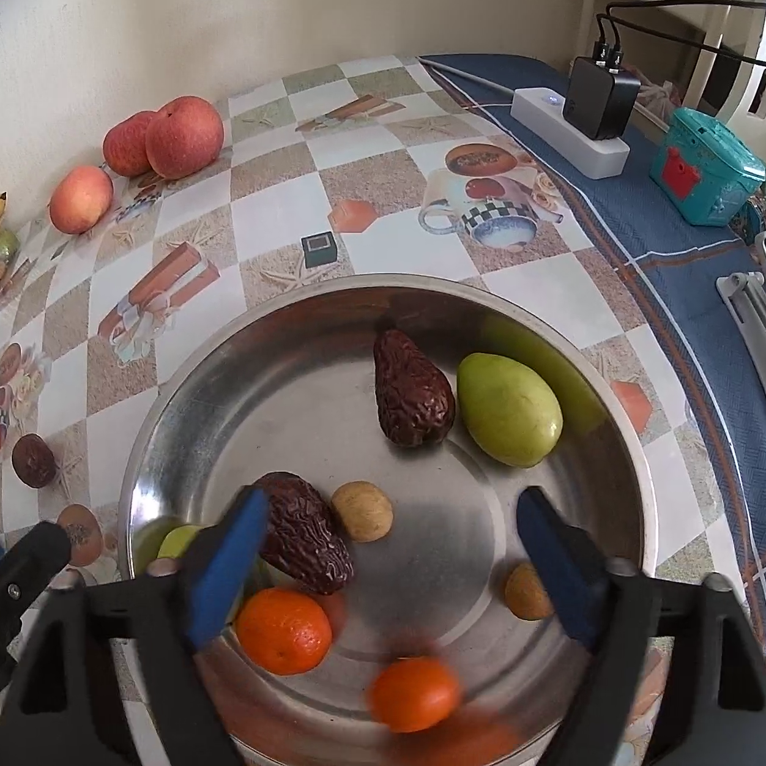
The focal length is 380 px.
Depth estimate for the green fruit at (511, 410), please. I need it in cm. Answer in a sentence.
It's roughly 14.0 centimeters from the lens.

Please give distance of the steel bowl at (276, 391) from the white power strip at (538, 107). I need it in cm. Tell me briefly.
Somewhere around 31.4 centimeters.

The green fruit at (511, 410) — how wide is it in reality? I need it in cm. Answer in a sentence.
That'd be about 3.7 centimeters.

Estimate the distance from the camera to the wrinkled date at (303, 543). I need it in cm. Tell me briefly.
Roughly 13.4 centimeters from the viewpoint.

